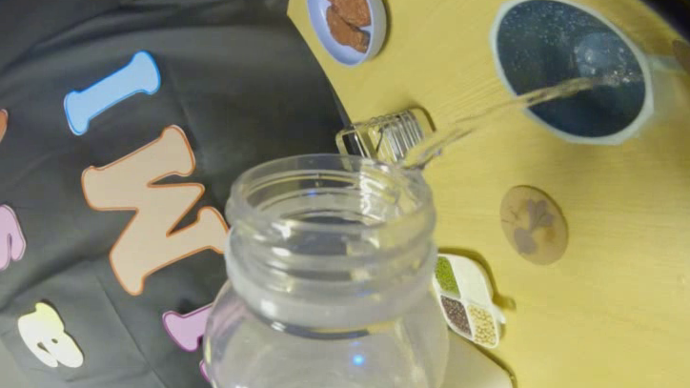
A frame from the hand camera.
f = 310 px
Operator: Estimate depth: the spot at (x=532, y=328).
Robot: I'd estimate 28 cm.
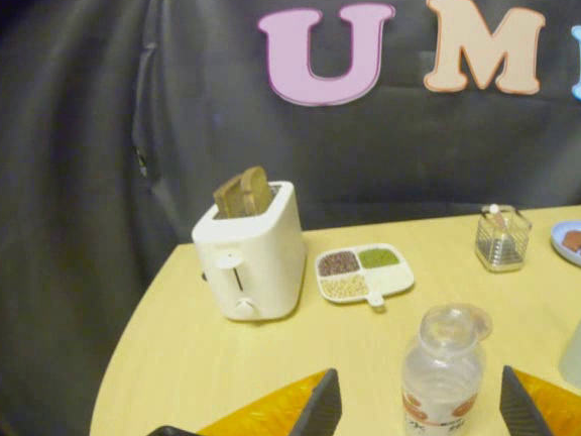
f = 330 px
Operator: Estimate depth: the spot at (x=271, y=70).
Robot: I'd estimate 72 cm.
